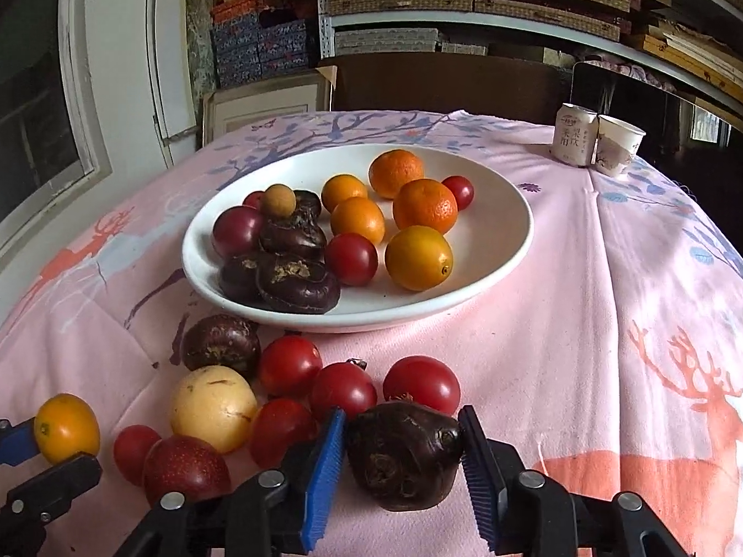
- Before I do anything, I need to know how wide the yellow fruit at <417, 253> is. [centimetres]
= 3.7
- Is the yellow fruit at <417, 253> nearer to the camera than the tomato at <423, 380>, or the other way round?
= tomato
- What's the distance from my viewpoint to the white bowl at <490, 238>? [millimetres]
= 232
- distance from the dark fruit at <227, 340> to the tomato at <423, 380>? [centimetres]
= 9.0
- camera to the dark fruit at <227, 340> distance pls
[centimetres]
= 14.2
